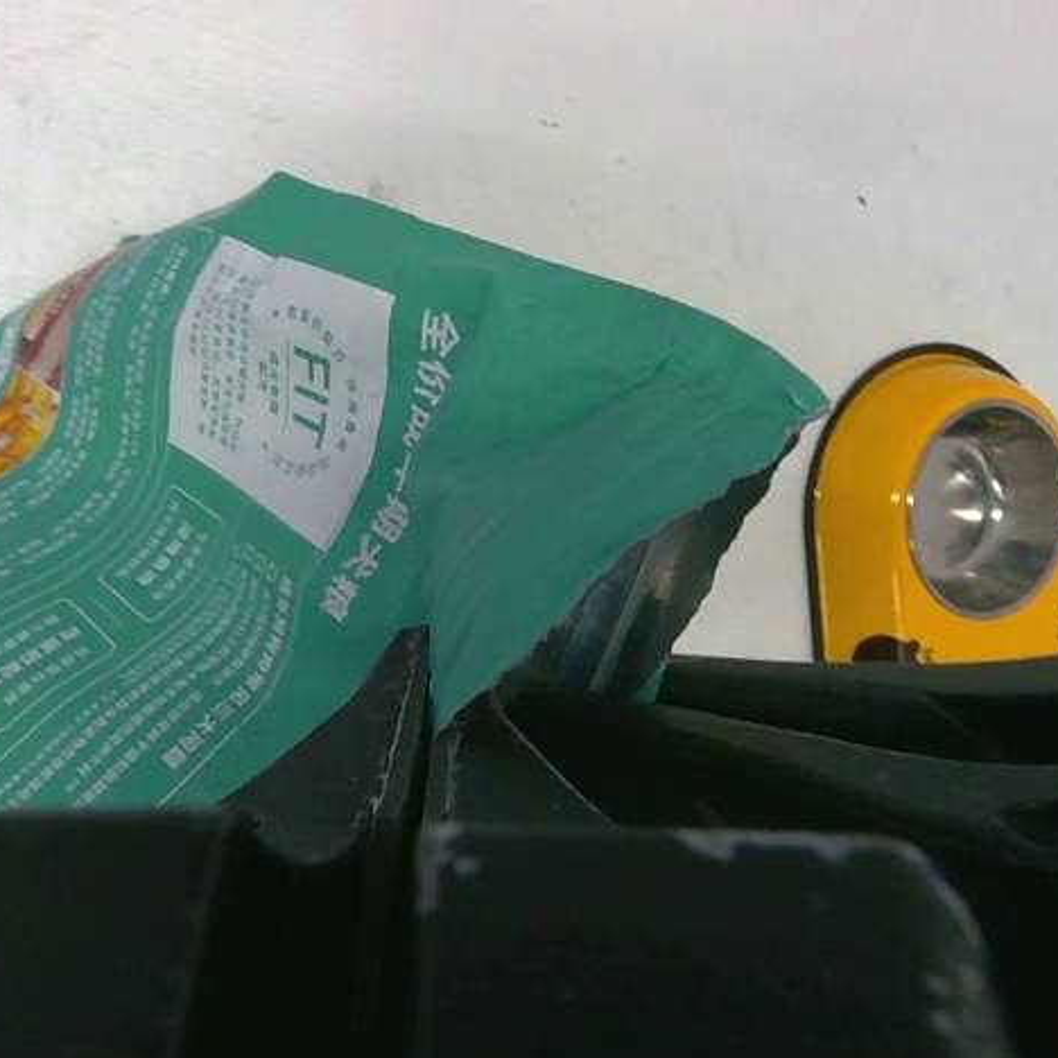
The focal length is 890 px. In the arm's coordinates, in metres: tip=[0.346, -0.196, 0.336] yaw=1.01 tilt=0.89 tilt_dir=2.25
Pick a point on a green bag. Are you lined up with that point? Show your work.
Green bag: at (215, 441)
Where the gripper would land, going straight down: (230, 547)
Error right in the image ≈ -0.029 m
Error up in the image ≈ 0.039 m
Image right, in the arm's axes = (cos(yaw), sin(yaw)) = (cos(1.01), sin(1.01)) = (0.532, 0.847)
Image up, in the arm's axes = (-sin(yaw), cos(yaw)) = (-0.847, 0.532)
Move = error right · image right + error up · image up = -0.029 · (0.532, 0.847) + 0.039 · (-0.847, 0.532) = (-0.048, -0.004) m
Target = tip + move = (0.346, -0.196) + (-0.048, -0.004) = (0.298, -0.200) m
Length of the move = √((-0.048)² + (-0.004)²) = 0.048 m
Lined up (within 0.02 m)? 0.048 ≥ 0.02, so no
